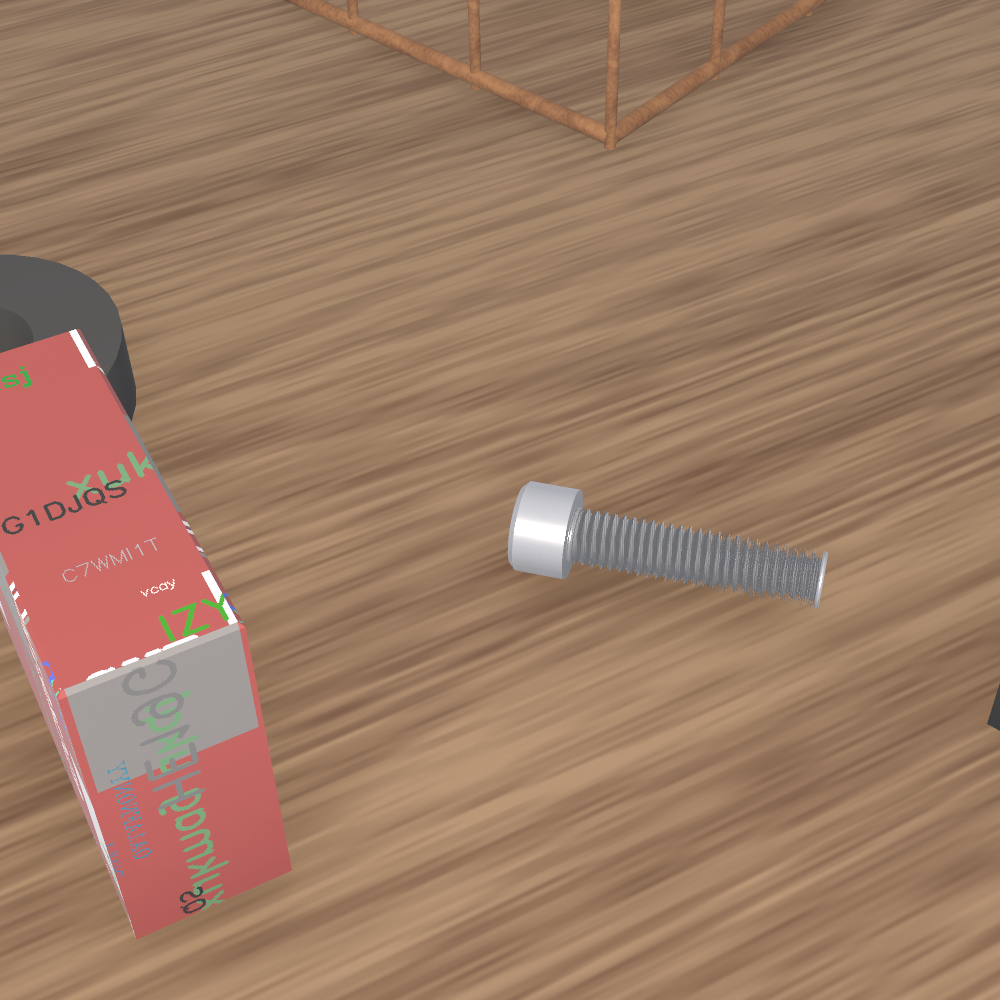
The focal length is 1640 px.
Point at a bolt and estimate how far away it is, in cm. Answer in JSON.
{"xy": [649, 549], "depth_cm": 32.6}
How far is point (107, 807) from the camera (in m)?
0.254
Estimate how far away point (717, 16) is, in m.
0.464
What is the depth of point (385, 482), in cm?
35.9
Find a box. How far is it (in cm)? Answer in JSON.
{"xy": [130, 645], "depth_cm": 23.9}
